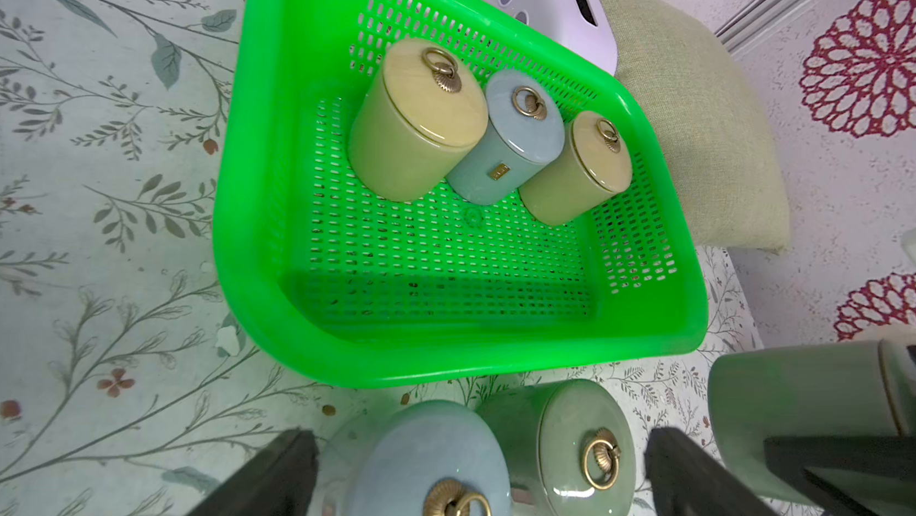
Measuring in pixels up from the bottom edge of the photo, is the blue-grey lid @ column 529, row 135 at a lesser height than the blue-grey canister @ column 408, row 506?
no
If someone subtracted the length of the green basket @ column 375, row 291 from the length of the tea canister @ column 419, row 124 and got a negative number, did they make an error?
no
Suppose you skip the blue-grey canister @ column 408, row 506 except when it is farther from the camera than the blue-grey lid. Do you skip the blue-grey canister @ column 408, row 506?
yes
